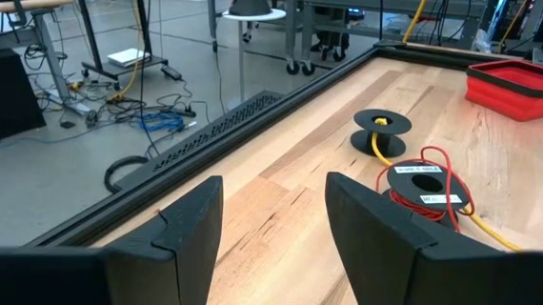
How far is the small black spool near (391, 144) beyond where the jaws currently end, along the gripper axis, in cm?
About 26.9 centimeters.
How far apart are the jaw tips and the labelled disc near (399, 124), in cm?
31.4 centimeters away.
Is the small black spool near (391, 144) right of the gripper or left of it?
Right for the small black spool near (391, 144).
